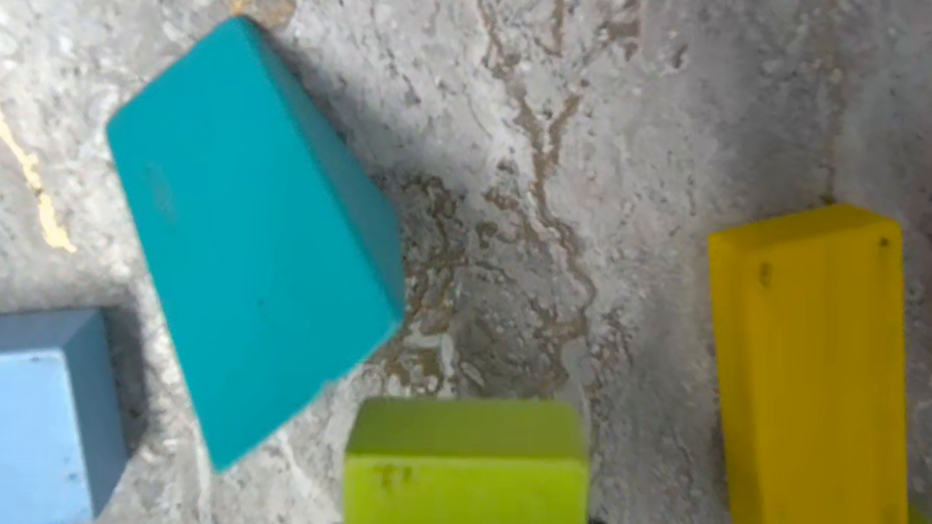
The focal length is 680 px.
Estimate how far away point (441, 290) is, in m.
0.12
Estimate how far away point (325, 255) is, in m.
0.09
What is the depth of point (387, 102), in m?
0.11
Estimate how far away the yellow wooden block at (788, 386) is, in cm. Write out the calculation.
Physical size ≈ 3.2 cm
Endpoints: (719, 391), (903, 379)
Apparent size = sqrt((903 - 719)^2 + (391 - 379)^2) = 184 px
Distance = focal length * physical size / apparent size = 680 * 3.2 / 184 = 11.8 cm
